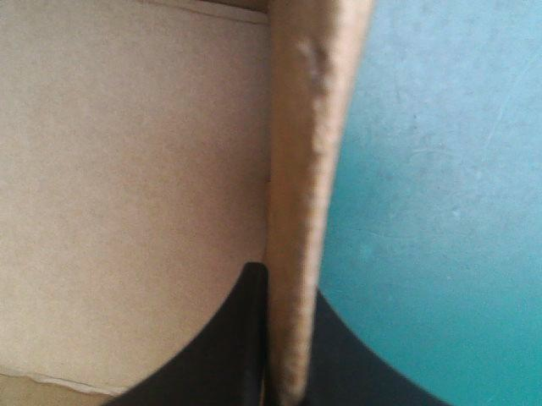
Of the two, the spot at pixel (114, 357) and the spot at pixel (384, 377), which is closest to the camera? the spot at pixel (384, 377)
I'm trying to figure out if the spot at pixel (222, 313) or the spot at pixel (477, 123) is closer to the camera. Which? the spot at pixel (222, 313)
Where along the depth axis is the spot at pixel (103, 256), counting from the camera? 165 mm
Can you estimate how far the spot at pixel (475, 316) is from the spot at pixel (114, 357)? 149 mm
